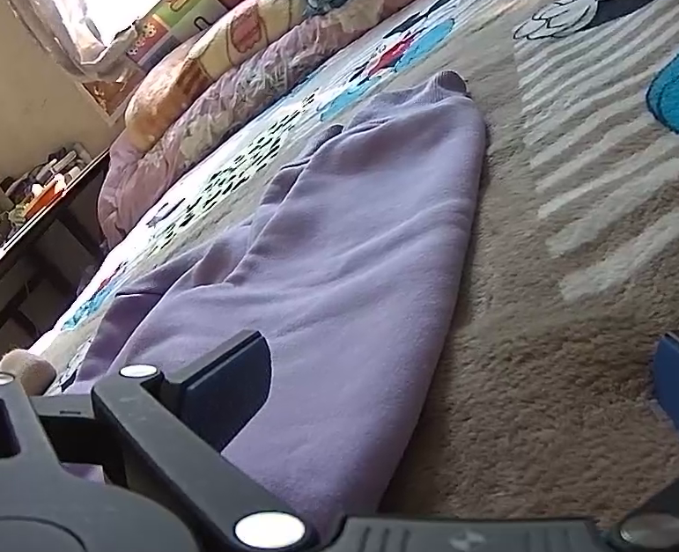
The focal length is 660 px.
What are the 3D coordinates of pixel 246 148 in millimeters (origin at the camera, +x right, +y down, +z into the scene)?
(-150, -196, 1013)

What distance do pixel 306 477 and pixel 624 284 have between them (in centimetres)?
9.6

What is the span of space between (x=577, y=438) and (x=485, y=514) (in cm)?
2.6

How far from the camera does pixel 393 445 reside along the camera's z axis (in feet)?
0.545

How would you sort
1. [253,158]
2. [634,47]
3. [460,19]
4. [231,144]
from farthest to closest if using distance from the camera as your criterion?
[231,144] → [253,158] → [460,19] → [634,47]

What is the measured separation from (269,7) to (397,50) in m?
0.754

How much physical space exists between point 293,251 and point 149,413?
233 millimetres

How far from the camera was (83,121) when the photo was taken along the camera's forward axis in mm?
2090

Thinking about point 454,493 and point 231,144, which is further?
point 231,144

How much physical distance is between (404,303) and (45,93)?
2.211m

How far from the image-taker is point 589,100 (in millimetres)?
254

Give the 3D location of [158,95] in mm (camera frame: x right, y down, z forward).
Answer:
(-456, -427, 1536)

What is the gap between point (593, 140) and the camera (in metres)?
0.227

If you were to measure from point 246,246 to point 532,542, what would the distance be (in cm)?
35.0

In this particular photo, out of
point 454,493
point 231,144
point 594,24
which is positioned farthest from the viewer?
point 231,144

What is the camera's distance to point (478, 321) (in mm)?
195

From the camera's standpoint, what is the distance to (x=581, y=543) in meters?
0.056

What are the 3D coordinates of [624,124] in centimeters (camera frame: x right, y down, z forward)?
(10.3, -5.4, 21.8)

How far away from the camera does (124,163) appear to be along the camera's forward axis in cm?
169.0

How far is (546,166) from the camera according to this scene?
0.788 feet

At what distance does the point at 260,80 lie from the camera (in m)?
1.331

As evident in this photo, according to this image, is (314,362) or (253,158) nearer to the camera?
(314,362)
